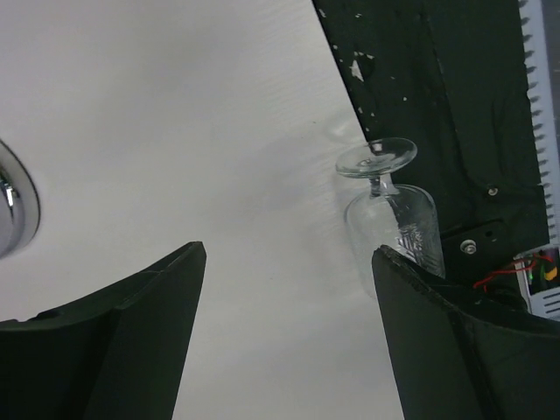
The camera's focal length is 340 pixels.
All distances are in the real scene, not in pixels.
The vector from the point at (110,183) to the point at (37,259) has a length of 125 mm.
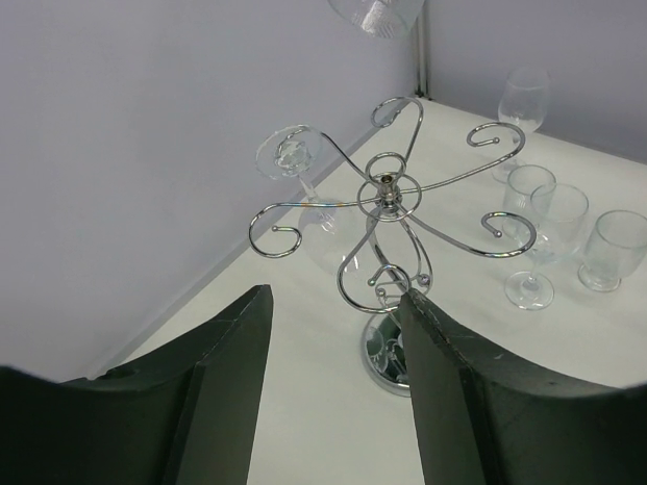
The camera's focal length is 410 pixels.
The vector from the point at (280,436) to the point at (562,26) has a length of 838 mm.
